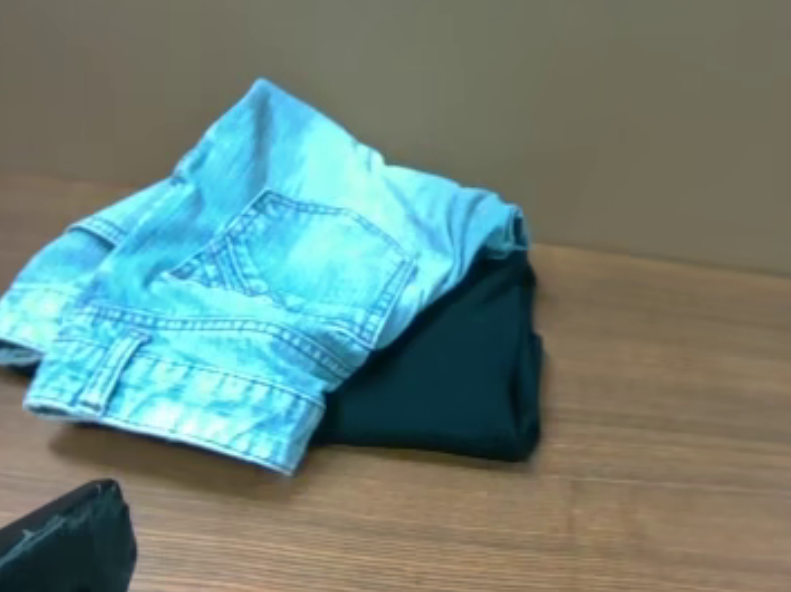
The lateral move that lines the hand up with the denim shorts located at (211, 300) is 152 mm left.
In the pointing direction, the distance still to close between the jaws and the denim shorts located at (211, 300) is 277 mm.
